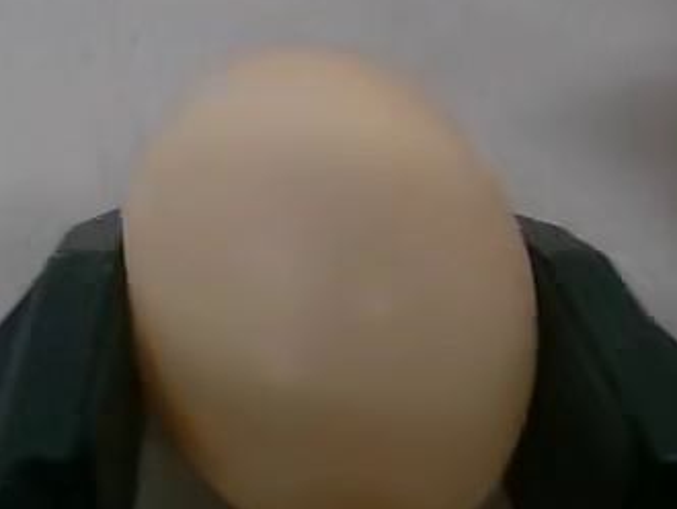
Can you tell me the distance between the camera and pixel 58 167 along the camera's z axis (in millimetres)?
102

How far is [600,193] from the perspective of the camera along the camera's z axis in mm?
107

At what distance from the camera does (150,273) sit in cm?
7.2

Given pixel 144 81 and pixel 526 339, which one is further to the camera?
pixel 144 81

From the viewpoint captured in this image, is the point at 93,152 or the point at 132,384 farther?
the point at 93,152

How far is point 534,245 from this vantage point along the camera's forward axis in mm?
87

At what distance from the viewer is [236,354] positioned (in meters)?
0.068

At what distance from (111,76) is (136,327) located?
0.050m

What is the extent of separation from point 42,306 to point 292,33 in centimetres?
6.3

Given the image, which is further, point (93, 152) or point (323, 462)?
point (93, 152)

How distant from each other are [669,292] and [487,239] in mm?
37

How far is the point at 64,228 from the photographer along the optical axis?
0.314 feet

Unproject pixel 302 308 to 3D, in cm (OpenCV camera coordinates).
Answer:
(-0.3, 0.4, 6.7)

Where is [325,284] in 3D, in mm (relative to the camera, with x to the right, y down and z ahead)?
(-1, 2, 67)

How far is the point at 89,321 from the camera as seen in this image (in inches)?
2.71

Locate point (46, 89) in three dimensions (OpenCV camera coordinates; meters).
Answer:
(-0.041, -0.023, 0.108)

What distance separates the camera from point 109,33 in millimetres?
113

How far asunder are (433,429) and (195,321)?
0.071ft

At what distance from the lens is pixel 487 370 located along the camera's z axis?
0.071 meters

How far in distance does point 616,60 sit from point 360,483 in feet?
0.256
